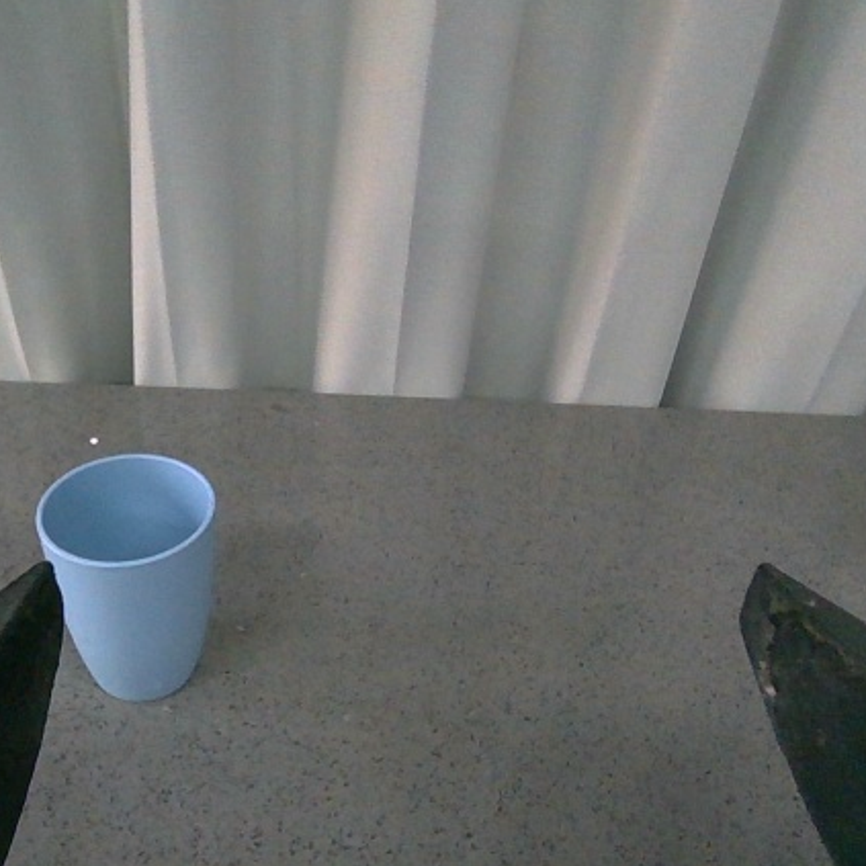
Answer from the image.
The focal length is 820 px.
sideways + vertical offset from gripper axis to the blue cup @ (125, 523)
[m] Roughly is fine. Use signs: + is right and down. [-0.11, 0.18]
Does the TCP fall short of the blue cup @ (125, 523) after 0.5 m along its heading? No.
